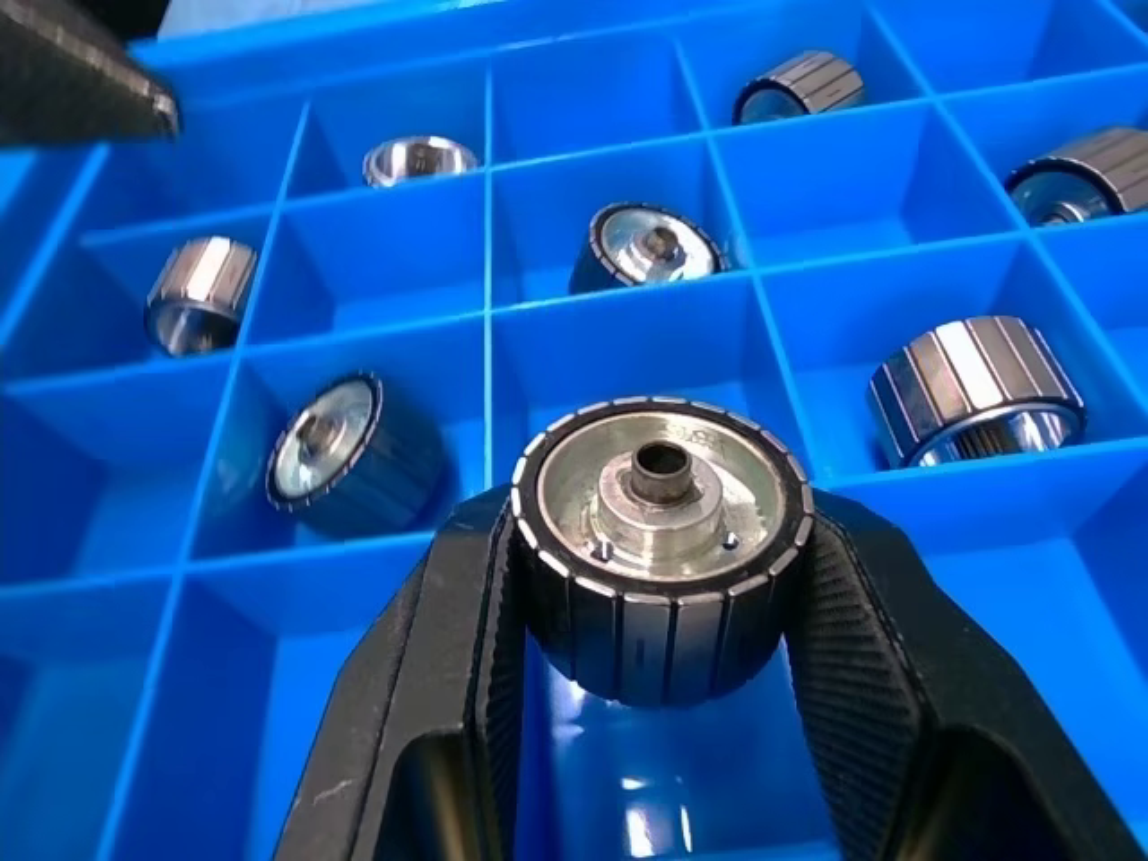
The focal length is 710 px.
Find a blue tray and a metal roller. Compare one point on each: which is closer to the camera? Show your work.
Blue tray: at (182, 626), depth ≈ 11.2 cm
Metal roller: at (664, 512), depth ≈ 7.8 cm
Depths: 7.8 < 11.2
Closer: metal roller
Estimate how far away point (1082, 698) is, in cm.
11.6
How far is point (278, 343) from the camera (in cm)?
14.6
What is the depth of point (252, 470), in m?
0.142
